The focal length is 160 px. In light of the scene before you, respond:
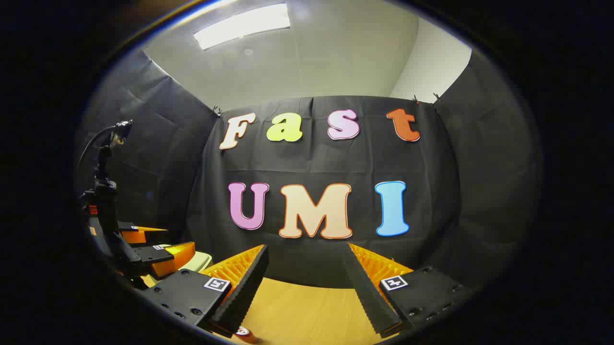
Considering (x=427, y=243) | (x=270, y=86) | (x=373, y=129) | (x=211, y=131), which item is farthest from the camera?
(x=270, y=86)

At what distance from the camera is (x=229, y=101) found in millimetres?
2020

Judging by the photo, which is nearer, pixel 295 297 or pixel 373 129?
pixel 295 297

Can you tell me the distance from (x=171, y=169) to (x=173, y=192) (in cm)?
18.0

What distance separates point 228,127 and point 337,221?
3.530 ft

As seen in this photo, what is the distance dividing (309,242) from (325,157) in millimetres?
478

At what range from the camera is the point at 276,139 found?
2.930ft

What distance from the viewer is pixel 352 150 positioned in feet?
2.51

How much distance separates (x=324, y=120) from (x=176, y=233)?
1325 millimetres

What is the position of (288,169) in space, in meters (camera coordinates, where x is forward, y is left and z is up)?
(0.811, 0.080, 0.107)

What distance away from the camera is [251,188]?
0.83m

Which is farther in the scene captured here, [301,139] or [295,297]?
[301,139]

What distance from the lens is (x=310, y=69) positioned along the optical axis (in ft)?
5.04

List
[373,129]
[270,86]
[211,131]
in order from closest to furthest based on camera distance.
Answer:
1. [373,129]
2. [211,131]
3. [270,86]

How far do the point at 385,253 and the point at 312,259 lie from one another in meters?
0.35

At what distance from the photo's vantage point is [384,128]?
2.471ft

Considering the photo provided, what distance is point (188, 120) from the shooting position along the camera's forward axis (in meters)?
0.84

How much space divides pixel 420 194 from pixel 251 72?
2371 mm

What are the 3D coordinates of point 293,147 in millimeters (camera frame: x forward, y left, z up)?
(849, 57, 253)

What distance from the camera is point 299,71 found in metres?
1.58

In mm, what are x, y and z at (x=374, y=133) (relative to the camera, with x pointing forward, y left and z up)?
(760, -392, 341)

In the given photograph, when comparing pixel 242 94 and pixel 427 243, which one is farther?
pixel 242 94

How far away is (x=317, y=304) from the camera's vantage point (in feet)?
1.66
